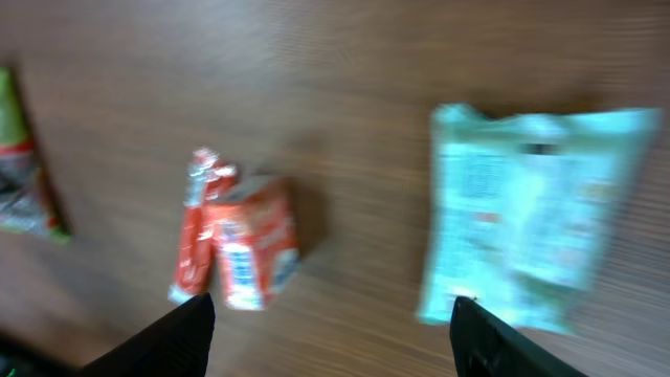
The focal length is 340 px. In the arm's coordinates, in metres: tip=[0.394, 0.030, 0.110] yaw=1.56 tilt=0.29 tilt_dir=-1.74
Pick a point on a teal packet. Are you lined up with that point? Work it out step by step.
Teal packet: pixel (534, 171)
Spot straight below the gripper: (389, 173)
Offset right in the picture ≈ 0.067 m
Offset up in the picture ≈ 0.020 m
Picture right, in the arm's axes = (cos(yaw), sin(yaw)) = (cos(1.56), sin(1.56)) = (0.011, 1.000)
Picture up, in the arm's axes = (-sin(yaw), cos(yaw)) = (-1.000, 0.011)
Move = offset right · picture right + offset up · picture up = 0.067 · (0.011, 1.000) + 0.020 · (-1.000, 0.011) = (-0.019, 0.067) m
New position = tip + move = (0.394, 0.030) + (-0.019, 0.067) = (0.375, 0.097) m
Distance to move = √((-0.019)² + 0.067²) = 0.070 m
Lined up (within 0.02 m)? 0.070 ≥ 0.02, so no
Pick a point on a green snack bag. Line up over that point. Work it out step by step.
Green snack bag: pixel (28, 216)
Spot straight below the gripper: (389, 173)
Offset right in the picture ≈ -0.329 m
Offset up in the picture ≈ -0.075 m
Picture right, in the arm's axes = (cos(yaw), sin(yaw)) = (cos(1.56), sin(1.56)) = (0.011, 1.000)
Picture up, in the arm's axes = (-sin(yaw), cos(yaw)) = (-1.000, 0.011)
Move = offset right · picture right + offset up · picture up = -0.329 · (0.011, 1.000) + (-0.075) · (-1.000, 0.011) = (0.071, -0.330) m
New position = tip + move = (0.394, 0.030) + (0.071, -0.330) = (0.465, -0.300) m
Distance to move = √(0.071² + (-0.330)²) = 0.338 m
Lined up to begin with (within 0.02 m)? 0.338 ≥ 0.02, so no
